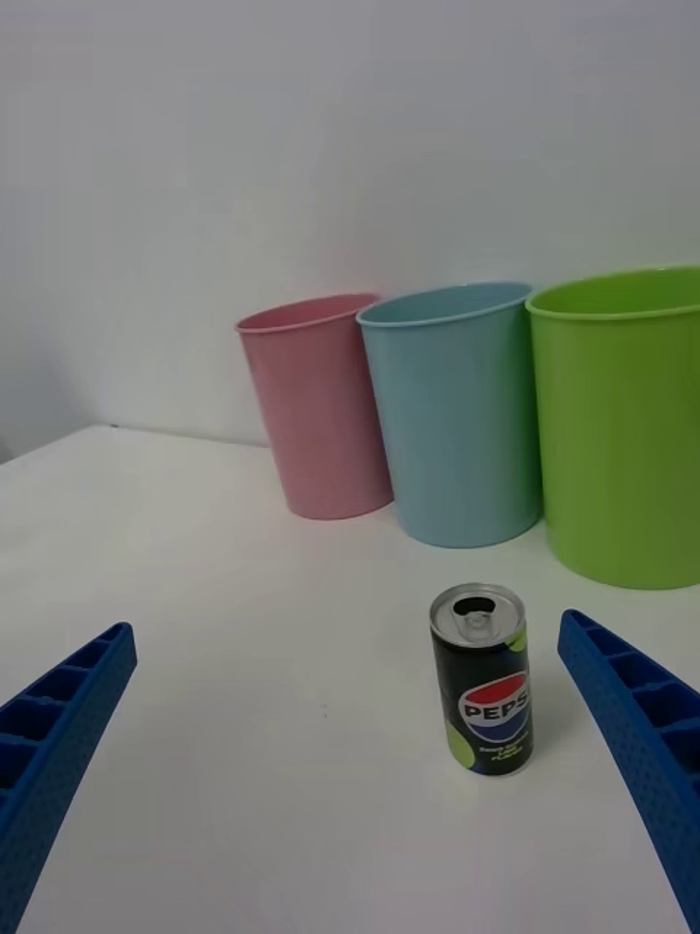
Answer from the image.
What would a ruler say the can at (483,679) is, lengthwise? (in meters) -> Roughly 0.112 m at its longest.
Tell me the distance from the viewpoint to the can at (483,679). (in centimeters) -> Depth: 30.1 cm.
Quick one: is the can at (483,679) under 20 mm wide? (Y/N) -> N
